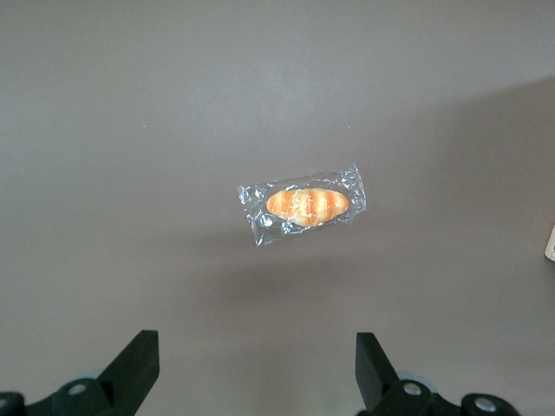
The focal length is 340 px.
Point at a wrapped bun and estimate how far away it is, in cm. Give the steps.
Pixel: (307, 204)
Edge pixels: (269, 210), (349, 205)
Size in pixels = √((349 - 269)² + (210 - 205)²) = 80 px
Actual size ≈ 12.8 cm
Distance from the camera = focal length · actual size / size in pixels = 340 · 12.8 / 80 = 54.4 cm
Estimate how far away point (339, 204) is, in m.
0.535
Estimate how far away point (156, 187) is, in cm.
54.4
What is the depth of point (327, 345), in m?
0.595
